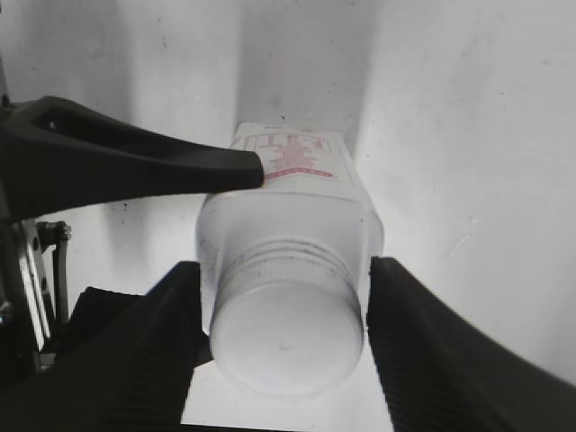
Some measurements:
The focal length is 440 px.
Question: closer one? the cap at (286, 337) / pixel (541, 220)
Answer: It's the cap at (286, 337).

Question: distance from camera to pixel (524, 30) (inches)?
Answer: Close to 7.3 in.

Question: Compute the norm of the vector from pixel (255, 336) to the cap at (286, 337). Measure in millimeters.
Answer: 8 mm or so.

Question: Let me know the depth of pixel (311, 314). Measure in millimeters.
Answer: It's about 105 mm away.

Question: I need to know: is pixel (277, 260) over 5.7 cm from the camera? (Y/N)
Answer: Y

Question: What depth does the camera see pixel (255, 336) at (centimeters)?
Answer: Around 10.7 cm.

